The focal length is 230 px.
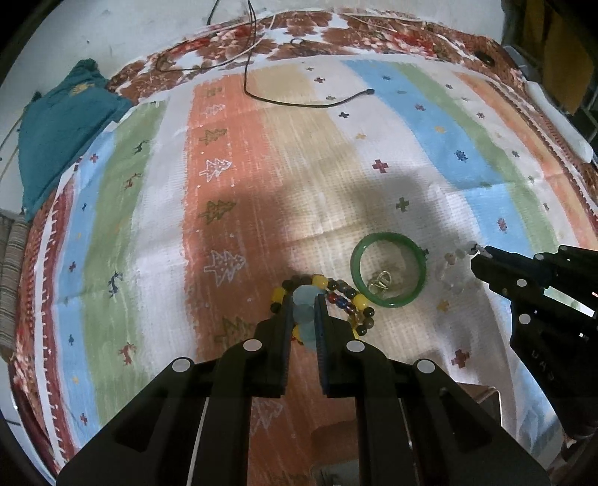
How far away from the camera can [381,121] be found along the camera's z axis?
284mm

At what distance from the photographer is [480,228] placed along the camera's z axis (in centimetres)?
21.0

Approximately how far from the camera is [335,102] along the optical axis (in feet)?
1.004

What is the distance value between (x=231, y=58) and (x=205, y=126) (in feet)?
0.969

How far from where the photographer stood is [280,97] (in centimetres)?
31.4

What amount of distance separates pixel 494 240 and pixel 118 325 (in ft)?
1.458

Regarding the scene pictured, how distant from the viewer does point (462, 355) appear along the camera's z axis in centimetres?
16.4

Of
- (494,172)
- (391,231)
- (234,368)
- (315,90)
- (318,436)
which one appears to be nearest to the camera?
(234,368)

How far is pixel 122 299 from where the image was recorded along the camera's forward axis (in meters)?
0.192

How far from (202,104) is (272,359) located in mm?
415

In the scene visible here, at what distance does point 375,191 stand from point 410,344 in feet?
0.521

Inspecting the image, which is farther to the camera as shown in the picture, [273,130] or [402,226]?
[273,130]

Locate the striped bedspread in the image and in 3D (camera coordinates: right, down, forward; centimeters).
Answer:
(262, 194), at (-4.4, -5.5, 24.0)

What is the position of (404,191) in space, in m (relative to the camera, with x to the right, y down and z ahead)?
(0.112, -0.061, 0.232)

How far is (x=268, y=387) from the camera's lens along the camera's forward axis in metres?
0.062

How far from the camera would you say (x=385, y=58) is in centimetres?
39.9

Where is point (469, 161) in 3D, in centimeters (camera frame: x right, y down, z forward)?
(24.1, -12.4, 25.2)

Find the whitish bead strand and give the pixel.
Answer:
(454,258)

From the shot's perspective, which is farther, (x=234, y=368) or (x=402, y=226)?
(x=402, y=226)
